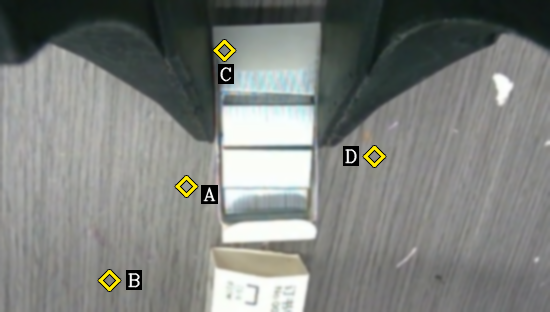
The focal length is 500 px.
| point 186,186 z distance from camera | 0.16 m |
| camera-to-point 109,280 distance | 0.16 m |
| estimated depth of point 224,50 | 0.14 m |
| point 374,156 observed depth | 0.16 m |
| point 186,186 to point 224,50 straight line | 0.05 m |
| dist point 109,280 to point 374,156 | 0.10 m |
